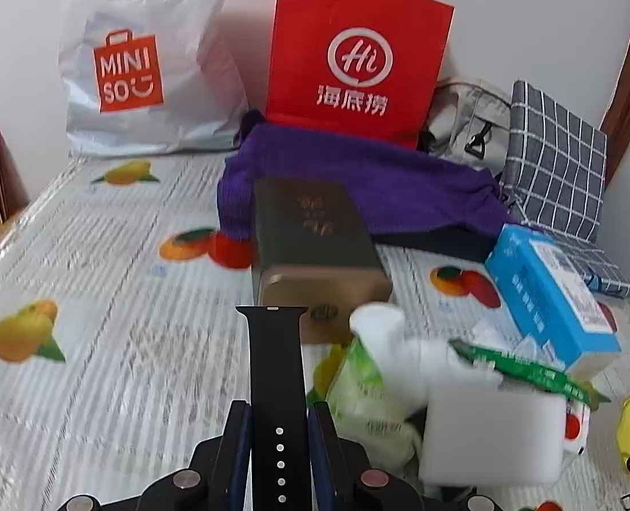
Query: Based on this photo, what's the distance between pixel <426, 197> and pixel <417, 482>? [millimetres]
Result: It's about 355 millimetres.
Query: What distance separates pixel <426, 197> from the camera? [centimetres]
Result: It's 44.3 centimetres away.
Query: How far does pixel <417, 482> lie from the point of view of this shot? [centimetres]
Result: Somewhere near 16.7 centimetres.
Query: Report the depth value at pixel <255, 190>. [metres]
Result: Estimated at 0.268 metres.
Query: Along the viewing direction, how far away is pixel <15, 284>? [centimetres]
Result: Roughly 21.9 centimetres.
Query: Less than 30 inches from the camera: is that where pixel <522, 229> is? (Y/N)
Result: Y
